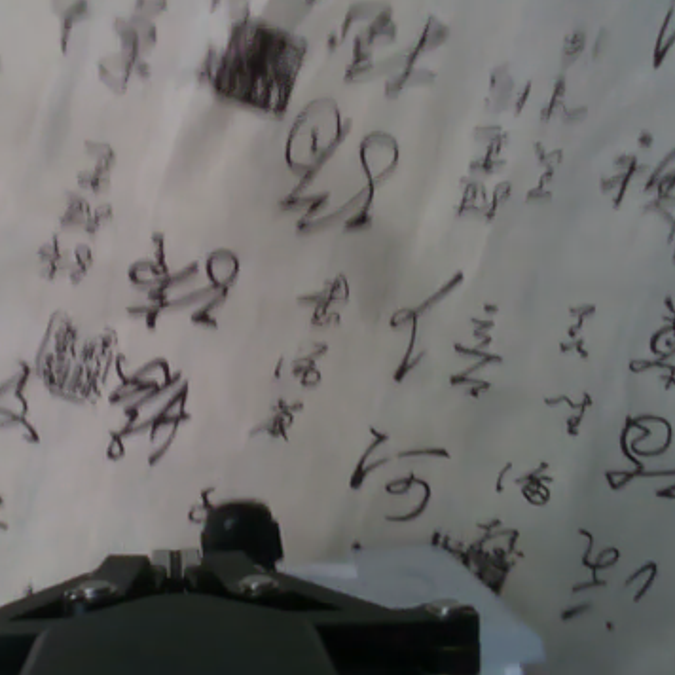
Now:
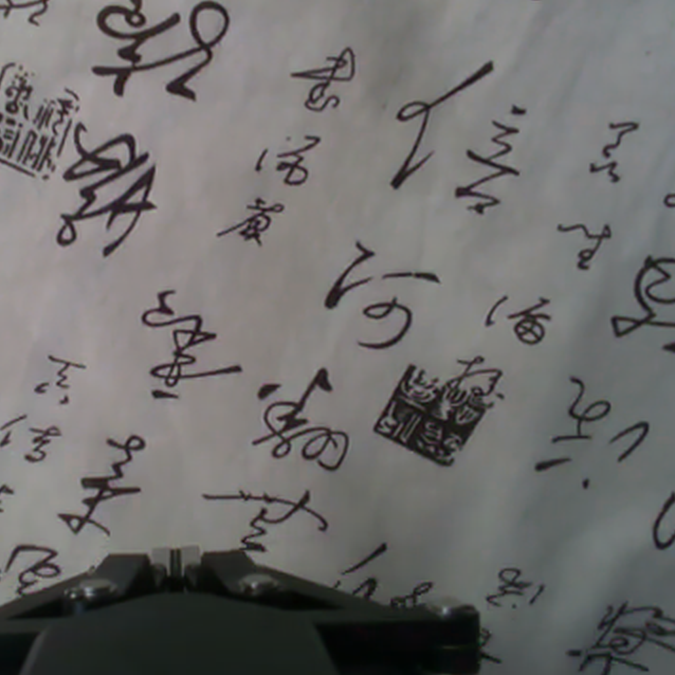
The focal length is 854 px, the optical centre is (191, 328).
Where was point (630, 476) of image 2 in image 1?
[649, 615]
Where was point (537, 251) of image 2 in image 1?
[529, 422]
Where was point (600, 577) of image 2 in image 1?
out of view
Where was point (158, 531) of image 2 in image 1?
out of view
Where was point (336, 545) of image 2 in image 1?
out of view
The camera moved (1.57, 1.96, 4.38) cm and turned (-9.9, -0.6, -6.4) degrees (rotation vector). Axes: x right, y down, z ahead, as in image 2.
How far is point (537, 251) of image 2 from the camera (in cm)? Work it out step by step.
Same point in image 1: (529, 422)
Lens distortion: small
Corrected for the turn = (529, 422) rotated by (9.9, 0.6, 6.4) degrees = (532, 312)
Shift in y = 312 - 251 = 61 px
Pixels from centre = 312 - 328 = -16 px
Depth = (focal length * move down - pixels from centre * move ahead) / shift = (854 * 1.96 - (-16) * 4.38) / 61 = (1673.84 - (-70.08)) / 61 = 1743.92 / 61 = 28.6 cm
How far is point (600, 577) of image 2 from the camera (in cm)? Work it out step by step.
Same point in image 1: out of view, so can't triangulate
Estimated depth ~ 32.2 cm
